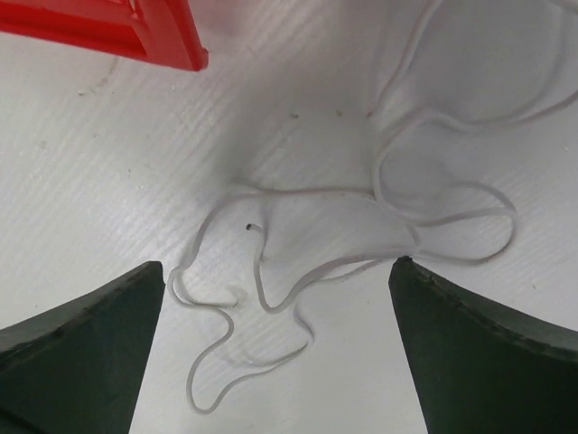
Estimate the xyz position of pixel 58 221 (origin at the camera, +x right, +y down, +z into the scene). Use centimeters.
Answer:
(-11.6, 0.2, 19.2)

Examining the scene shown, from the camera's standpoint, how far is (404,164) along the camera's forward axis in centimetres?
15.5

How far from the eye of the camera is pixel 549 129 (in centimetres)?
14.1

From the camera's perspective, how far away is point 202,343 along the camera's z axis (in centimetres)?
22.2

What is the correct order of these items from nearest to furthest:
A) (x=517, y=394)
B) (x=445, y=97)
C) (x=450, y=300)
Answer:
(x=517, y=394) → (x=450, y=300) → (x=445, y=97)

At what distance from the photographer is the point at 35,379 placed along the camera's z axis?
0.070m

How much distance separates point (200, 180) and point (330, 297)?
84 millimetres

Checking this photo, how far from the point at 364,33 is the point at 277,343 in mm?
158

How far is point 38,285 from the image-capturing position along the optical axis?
0.217 meters

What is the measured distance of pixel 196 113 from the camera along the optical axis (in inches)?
6.09

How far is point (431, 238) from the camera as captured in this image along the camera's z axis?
169 mm

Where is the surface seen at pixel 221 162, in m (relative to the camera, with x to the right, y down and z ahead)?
(-0.028, -0.023, 0.164)

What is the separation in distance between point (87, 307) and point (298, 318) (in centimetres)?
12.5

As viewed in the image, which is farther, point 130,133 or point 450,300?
point 130,133

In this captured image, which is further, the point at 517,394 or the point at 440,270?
the point at 440,270

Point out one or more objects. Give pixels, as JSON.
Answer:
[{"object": "white cable", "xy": [385, 217]}]

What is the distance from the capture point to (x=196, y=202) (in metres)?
0.176

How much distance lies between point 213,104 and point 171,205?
0.173 ft
